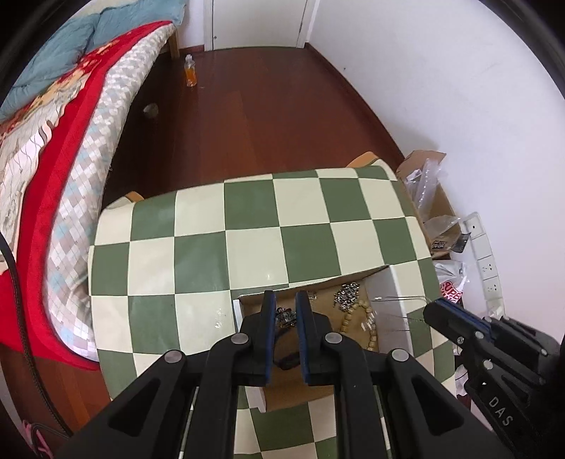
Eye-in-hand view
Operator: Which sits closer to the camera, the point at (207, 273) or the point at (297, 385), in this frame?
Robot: point at (297, 385)
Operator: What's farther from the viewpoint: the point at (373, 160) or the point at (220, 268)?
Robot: point at (373, 160)
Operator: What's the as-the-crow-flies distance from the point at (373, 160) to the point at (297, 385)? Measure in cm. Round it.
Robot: 44
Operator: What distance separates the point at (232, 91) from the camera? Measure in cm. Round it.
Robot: 105
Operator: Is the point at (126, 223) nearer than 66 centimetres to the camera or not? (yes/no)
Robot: Yes
